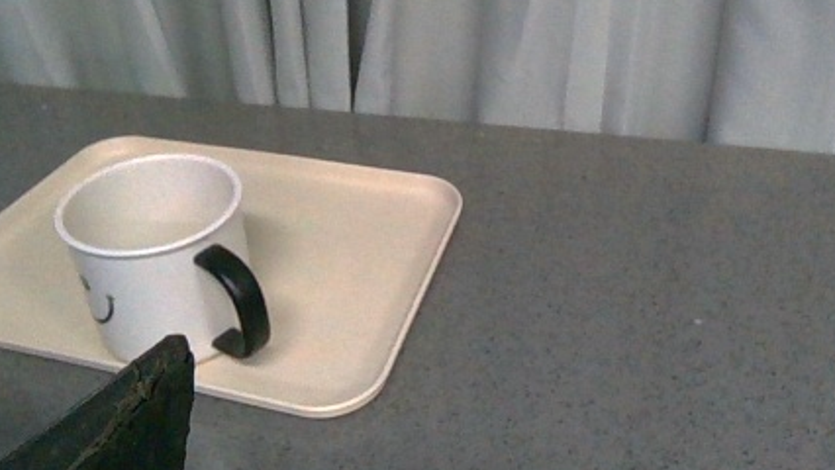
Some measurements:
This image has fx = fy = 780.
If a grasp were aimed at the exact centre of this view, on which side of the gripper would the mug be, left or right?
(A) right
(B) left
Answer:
(B)
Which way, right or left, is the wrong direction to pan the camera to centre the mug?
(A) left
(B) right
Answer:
(B)
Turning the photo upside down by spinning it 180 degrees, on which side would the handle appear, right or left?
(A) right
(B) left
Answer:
(A)
